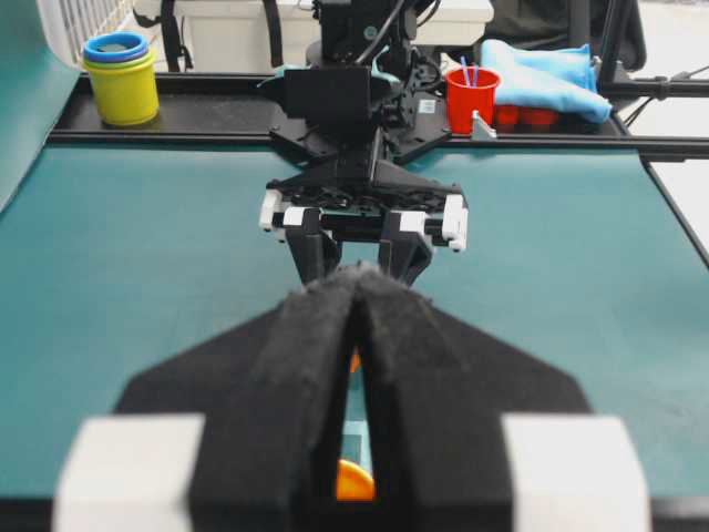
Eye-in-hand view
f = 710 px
| sensor-to-spot at (158, 229) distance | 657 mm. |
| the spot at (320, 58) depth estimate | 513 mm. |
| pixel of the red cup | (472, 98) |
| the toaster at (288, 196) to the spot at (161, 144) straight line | Not in this picture. |
| distance from camera to the blue cloth | 904 mm. |
